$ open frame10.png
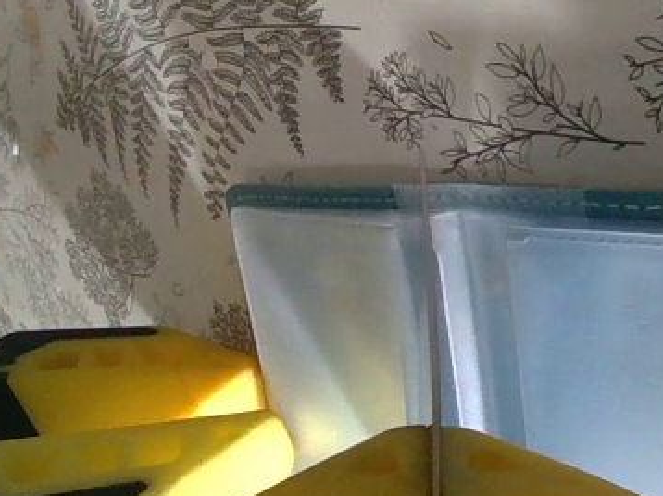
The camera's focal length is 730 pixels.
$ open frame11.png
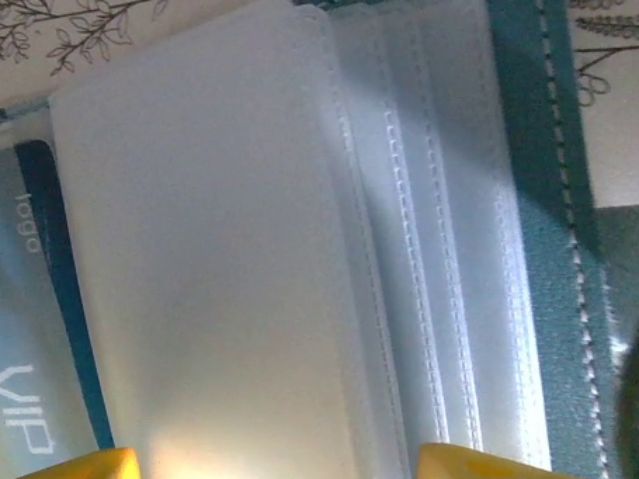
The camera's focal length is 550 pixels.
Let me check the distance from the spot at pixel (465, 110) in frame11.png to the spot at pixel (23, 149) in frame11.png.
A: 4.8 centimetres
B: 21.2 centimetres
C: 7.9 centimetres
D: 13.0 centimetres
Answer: C: 7.9 centimetres
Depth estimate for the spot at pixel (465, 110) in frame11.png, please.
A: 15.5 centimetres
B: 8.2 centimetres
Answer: B: 8.2 centimetres
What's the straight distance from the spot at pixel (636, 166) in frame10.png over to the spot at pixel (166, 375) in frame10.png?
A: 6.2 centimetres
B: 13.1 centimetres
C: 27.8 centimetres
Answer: B: 13.1 centimetres
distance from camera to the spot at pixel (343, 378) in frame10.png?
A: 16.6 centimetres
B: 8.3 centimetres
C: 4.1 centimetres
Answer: A: 16.6 centimetres
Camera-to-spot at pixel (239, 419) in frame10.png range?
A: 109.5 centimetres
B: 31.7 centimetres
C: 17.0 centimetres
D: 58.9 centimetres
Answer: C: 17.0 centimetres
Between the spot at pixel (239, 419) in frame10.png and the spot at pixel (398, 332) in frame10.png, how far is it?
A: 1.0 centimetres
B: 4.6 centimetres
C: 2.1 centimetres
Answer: B: 4.6 centimetres
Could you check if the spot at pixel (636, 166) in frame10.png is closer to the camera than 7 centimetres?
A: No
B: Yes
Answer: A: No
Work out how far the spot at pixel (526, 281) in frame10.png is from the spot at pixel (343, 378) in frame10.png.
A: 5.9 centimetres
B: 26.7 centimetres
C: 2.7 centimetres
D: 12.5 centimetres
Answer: A: 5.9 centimetres
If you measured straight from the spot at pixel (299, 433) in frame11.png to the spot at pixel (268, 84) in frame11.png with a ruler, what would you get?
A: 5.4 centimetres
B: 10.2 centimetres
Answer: A: 5.4 centimetres
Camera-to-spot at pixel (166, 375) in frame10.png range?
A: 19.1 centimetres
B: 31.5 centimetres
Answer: A: 19.1 centimetres
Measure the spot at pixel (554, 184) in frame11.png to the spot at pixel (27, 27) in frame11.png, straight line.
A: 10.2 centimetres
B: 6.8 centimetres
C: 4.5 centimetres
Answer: A: 10.2 centimetres
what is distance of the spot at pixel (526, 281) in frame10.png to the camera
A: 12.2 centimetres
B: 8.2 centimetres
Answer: A: 12.2 centimetres
